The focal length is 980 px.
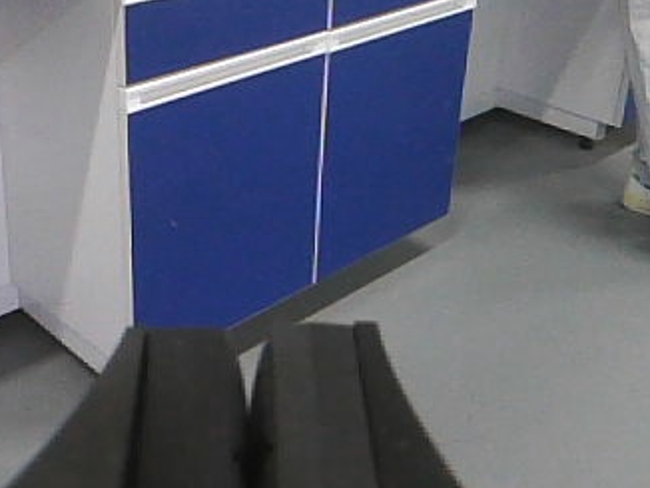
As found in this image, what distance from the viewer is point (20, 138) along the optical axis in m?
1.502

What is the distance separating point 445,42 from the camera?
175.3 centimetres

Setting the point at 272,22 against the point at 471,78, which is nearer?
the point at 272,22

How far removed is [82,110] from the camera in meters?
1.341

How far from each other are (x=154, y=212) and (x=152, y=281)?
114 mm

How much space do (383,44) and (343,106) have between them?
127 millimetres

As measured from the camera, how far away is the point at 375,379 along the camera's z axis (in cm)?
10.9

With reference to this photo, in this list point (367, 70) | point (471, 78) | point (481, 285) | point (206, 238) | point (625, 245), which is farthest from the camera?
point (471, 78)

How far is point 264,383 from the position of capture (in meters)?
0.109

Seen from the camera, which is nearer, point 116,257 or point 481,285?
point 116,257

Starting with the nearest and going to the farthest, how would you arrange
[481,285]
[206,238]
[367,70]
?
1. [206,238]
2. [367,70]
3. [481,285]

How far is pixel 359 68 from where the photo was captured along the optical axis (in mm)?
1597

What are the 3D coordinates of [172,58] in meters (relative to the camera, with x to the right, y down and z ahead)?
(-0.204, -0.248, 1.295)

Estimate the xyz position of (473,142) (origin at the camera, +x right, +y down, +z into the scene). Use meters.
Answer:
(0.379, -0.261, 2.541)

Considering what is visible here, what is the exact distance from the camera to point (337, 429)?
99 mm

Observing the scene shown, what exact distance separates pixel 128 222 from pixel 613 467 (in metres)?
0.785

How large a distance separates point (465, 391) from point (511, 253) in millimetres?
484

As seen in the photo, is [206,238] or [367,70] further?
[367,70]

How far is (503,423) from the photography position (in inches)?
62.40

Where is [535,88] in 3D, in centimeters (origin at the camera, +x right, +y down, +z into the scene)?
(54.1, -40.3, 256.4)

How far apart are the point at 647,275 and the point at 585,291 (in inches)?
6.09

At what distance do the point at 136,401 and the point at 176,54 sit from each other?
48.70 inches

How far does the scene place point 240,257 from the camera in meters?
1.553
